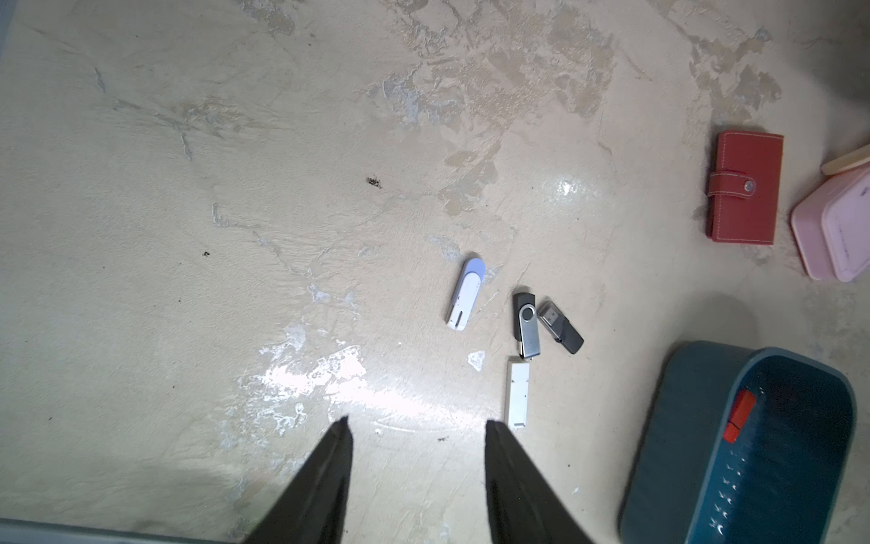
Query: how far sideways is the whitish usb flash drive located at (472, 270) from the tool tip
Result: 40 mm right
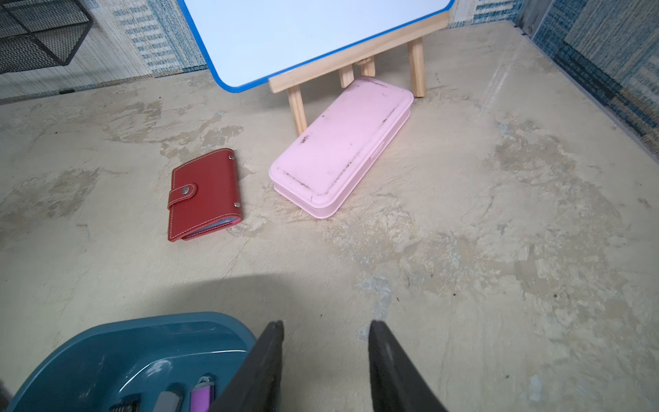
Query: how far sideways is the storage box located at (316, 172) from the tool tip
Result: 12 mm left
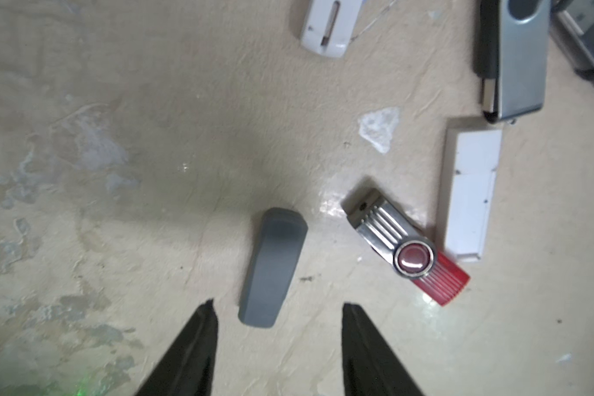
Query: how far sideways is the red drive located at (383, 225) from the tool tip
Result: 38 mm right
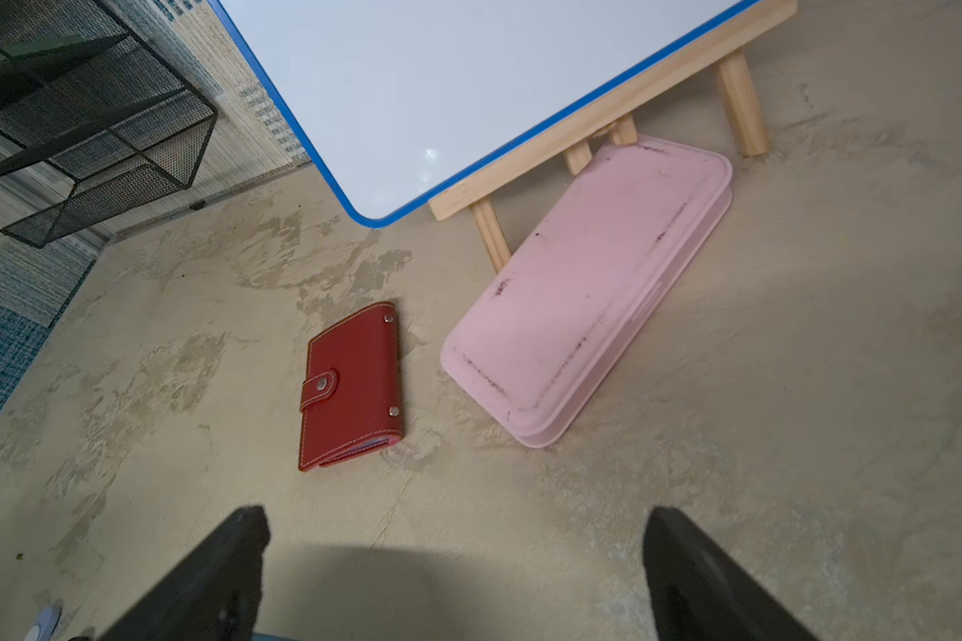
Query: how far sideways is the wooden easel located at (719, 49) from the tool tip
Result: 143 mm right
